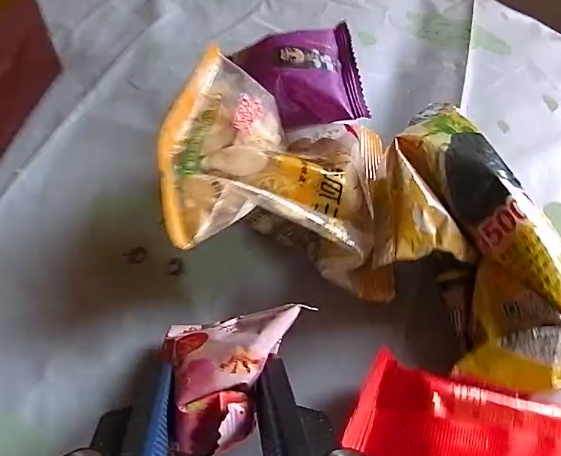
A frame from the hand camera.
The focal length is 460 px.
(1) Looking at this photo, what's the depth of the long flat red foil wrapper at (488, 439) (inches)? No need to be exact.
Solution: approximately 4 inches
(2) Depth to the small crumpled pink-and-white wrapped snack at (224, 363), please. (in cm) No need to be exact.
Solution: approximately 11 centimetres
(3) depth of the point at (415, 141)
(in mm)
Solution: approximately 142 millimetres
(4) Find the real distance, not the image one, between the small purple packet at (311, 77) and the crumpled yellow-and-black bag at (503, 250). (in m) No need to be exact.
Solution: approximately 0.09 metres
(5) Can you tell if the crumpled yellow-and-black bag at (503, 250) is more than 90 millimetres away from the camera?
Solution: yes
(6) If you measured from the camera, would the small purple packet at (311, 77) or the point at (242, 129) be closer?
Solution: the point at (242, 129)
